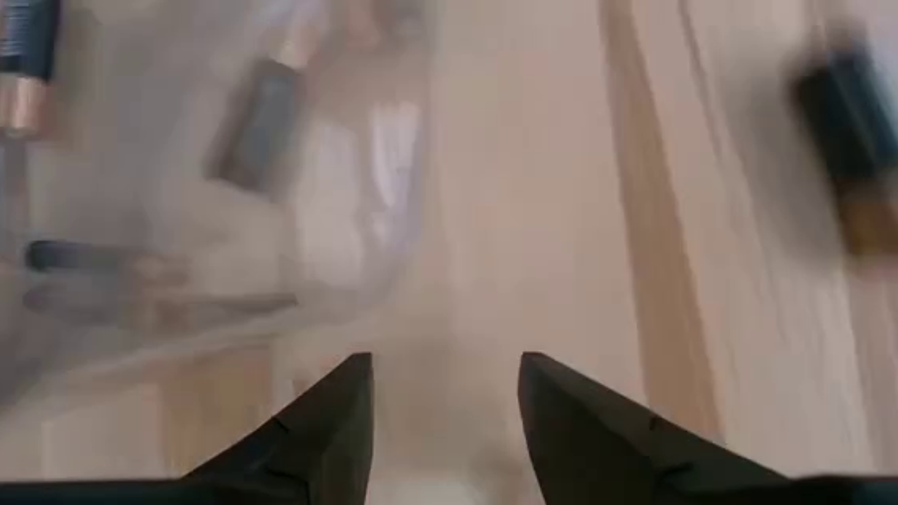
How far do the fingertips need to slide left or right to match up with the dark battery at (848, 95) (centimetres)? Number only. Count right as positive.

8.6

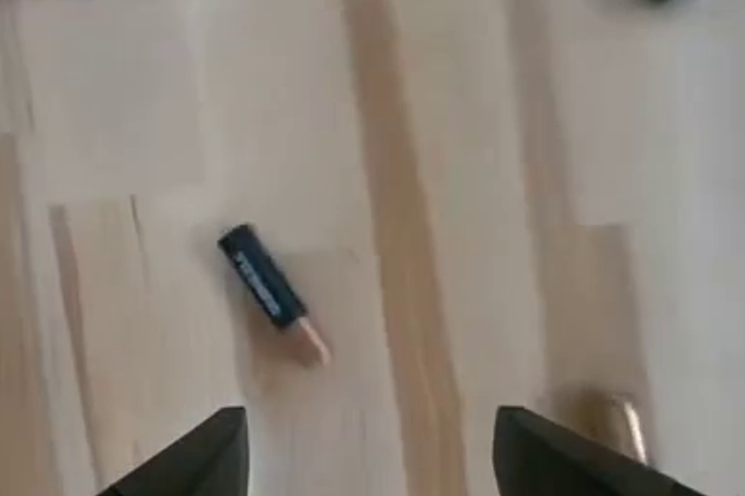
How far do the fingertips need to slide left or right to match up with the dark battery at (273, 295) (centimetres)? Number only. Positive means right.

-2.4

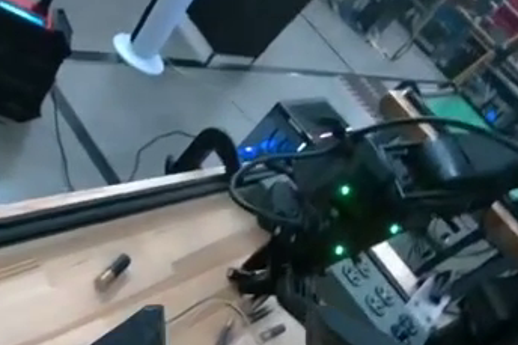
How far do the fingertips need to slide left or right to match up with the loose battery at (113, 271) (centimetres)? Number only. Count right as positive.

-9.6

